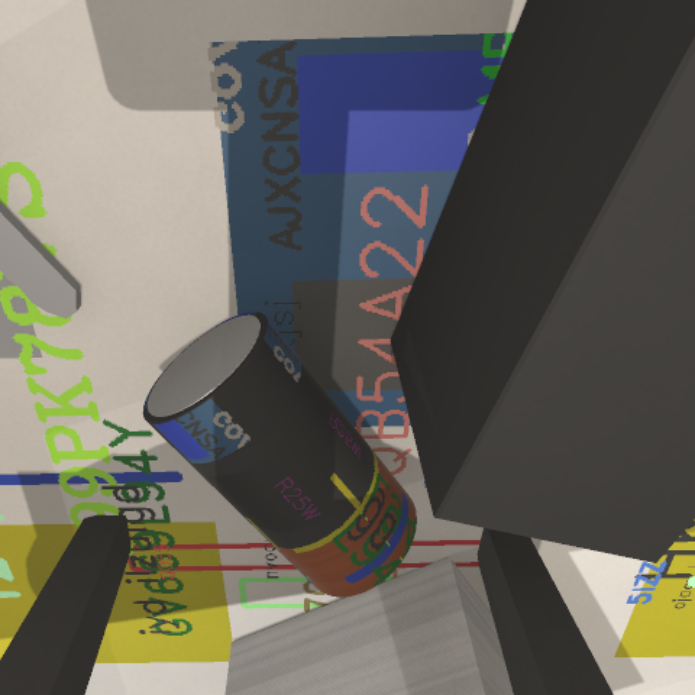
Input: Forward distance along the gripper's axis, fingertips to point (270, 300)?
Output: 2.0 cm
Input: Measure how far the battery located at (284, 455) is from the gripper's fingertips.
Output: 2.4 cm
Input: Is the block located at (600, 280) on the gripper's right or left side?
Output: right
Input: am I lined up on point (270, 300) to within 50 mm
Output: yes
